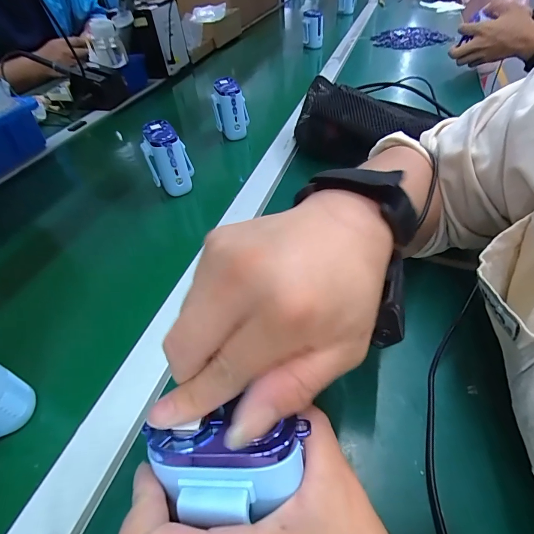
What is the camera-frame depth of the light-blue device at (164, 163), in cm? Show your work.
Edges: (152, 121), (182, 196)
Physical span across the view ≈ 11.1 cm
Span in pixels = √((182 − 152)² + (196 − 121)²) = 81 px
Focal length ≈ 330 px
Depth = focal length × physical span ÷ span in pixels = 330 × 11.1 ÷ 81 = 45.2 cm
